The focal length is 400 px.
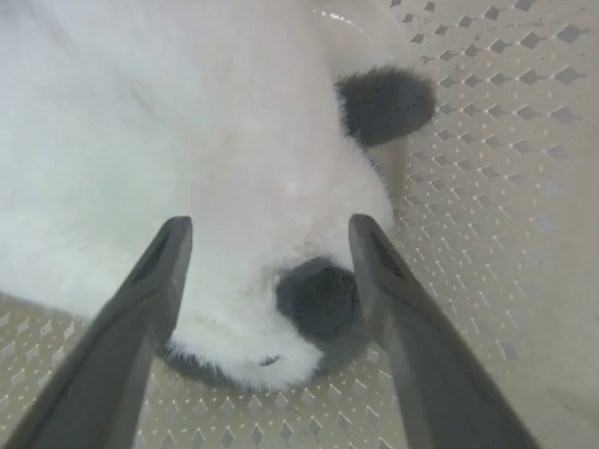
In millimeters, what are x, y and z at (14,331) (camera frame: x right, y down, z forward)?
(-147, 56, 198)

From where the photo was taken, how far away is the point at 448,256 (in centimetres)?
20.2

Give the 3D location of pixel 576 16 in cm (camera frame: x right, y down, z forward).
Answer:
(8.9, -6.7, 12.5)

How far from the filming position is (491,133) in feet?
0.57

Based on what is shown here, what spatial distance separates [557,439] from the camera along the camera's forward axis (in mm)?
133

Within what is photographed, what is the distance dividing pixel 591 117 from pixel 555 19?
0.04 metres

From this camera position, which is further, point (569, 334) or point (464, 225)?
point (464, 225)

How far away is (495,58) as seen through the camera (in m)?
0.16

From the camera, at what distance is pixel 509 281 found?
166 millimetres

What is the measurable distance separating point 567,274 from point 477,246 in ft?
0.15

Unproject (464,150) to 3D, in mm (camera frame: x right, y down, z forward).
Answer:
(78, -36, 192)

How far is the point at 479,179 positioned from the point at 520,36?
0.203 feet

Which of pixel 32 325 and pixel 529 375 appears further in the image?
pixel 32 325

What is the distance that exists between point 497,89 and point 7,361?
0.850ft

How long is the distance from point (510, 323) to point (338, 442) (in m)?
0.09

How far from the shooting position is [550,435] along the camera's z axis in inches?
5.33

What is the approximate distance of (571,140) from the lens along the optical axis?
0.454ft

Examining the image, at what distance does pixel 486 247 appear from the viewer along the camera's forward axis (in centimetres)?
17.9

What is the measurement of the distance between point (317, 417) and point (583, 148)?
149mm

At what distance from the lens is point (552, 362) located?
142 millimetres
